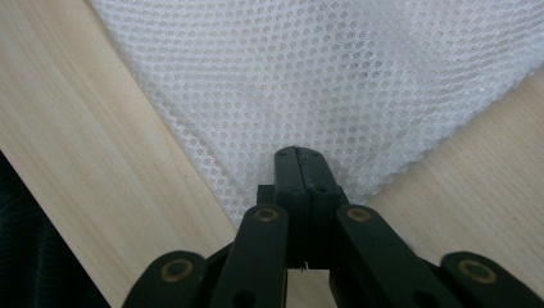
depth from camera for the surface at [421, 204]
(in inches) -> 4.3 inches
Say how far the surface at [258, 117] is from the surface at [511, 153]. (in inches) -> 3.9 inches
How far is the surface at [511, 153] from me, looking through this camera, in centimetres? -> 10.7 centimetres
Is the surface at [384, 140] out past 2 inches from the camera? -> Yes
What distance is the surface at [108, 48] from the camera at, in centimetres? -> 12.5 centimetres
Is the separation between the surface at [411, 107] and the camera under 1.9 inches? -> No
